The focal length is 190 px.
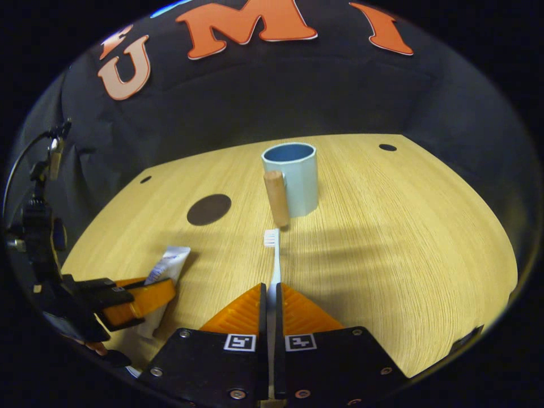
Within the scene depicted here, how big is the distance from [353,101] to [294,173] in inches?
16.61

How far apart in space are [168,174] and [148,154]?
20.8 centimetres

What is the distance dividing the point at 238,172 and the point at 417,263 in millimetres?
444

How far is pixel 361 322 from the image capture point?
14.4 cm

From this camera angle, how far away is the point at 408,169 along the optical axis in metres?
0.35

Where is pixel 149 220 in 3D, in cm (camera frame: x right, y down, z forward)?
(-30.1, 4.3, 37.5)

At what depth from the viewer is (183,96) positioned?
17.01 inches

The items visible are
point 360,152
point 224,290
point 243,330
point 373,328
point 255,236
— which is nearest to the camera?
point 243,330

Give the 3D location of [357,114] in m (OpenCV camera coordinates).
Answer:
(0.272, -0.325, 0.466)

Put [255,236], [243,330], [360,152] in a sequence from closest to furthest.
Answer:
[243,330]
[255,236]
[360,152]

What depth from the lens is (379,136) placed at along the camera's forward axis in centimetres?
51.4

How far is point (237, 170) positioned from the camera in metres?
0.47

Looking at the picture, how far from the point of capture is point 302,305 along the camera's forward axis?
0.10 meters

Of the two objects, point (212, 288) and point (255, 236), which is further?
point (255, 236)

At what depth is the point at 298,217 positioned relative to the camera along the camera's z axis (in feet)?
0.97

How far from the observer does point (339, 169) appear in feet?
1.27

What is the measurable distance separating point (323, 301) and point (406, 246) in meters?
0.15

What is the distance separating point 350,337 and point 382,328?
145 mm

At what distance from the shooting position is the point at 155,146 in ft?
1.92

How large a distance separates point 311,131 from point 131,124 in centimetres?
69.2

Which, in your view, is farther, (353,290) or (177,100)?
(177,100)

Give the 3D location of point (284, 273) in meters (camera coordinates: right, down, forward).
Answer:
(0.016, 0.102, 0.218)
